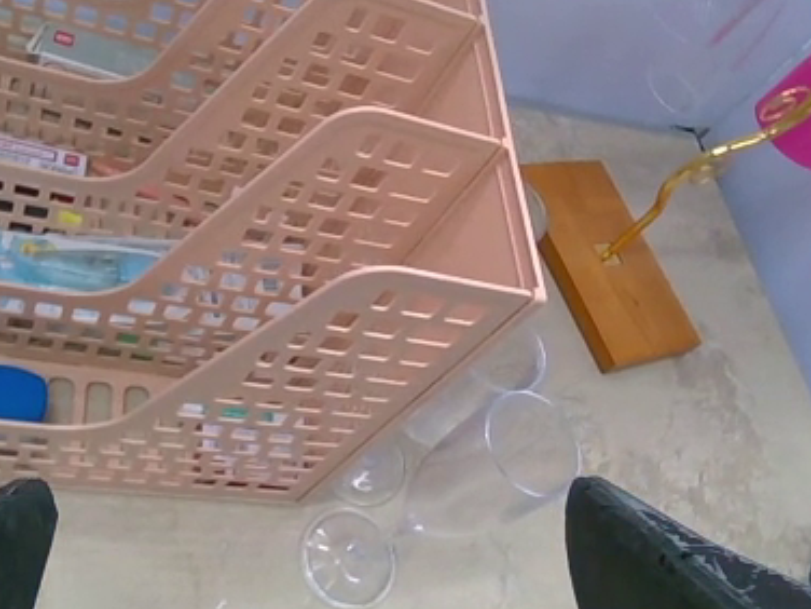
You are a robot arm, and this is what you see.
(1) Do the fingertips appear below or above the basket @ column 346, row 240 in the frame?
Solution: below
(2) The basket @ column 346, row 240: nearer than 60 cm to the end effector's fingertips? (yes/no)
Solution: yes
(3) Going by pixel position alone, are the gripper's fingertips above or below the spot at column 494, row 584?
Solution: above
